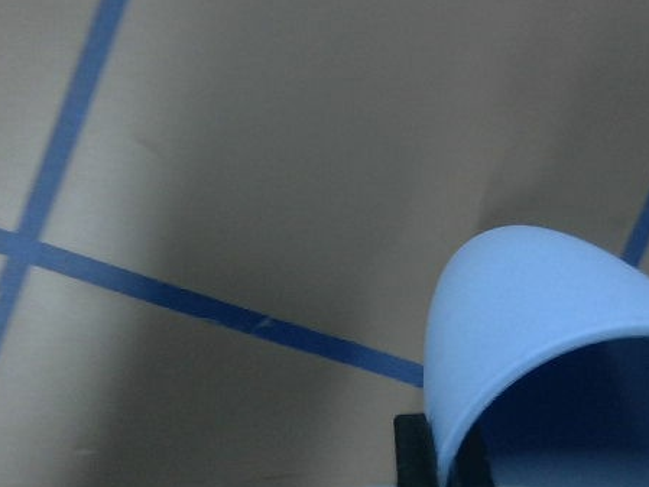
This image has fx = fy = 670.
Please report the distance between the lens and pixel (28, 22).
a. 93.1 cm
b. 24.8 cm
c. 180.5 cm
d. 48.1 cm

b

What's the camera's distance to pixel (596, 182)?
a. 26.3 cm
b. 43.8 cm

a

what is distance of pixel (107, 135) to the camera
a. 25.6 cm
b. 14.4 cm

a

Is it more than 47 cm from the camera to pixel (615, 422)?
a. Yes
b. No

b

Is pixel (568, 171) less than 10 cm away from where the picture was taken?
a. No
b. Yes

a

